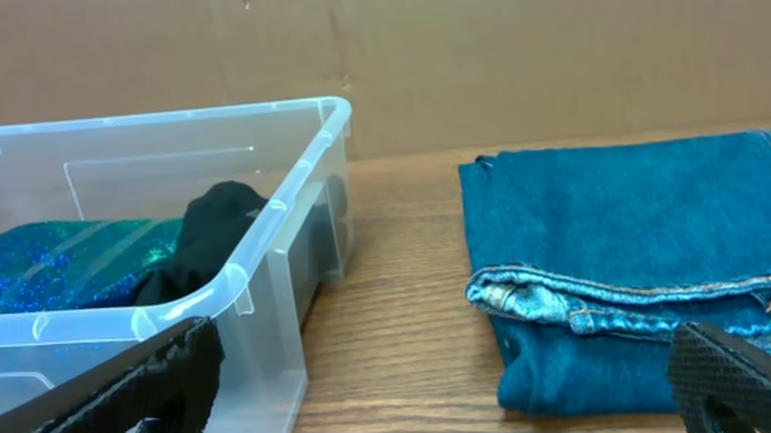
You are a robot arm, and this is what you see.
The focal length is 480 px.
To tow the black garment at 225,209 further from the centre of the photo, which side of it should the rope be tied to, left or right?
left
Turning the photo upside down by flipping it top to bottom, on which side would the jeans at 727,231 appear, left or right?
right
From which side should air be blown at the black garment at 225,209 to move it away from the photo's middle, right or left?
right
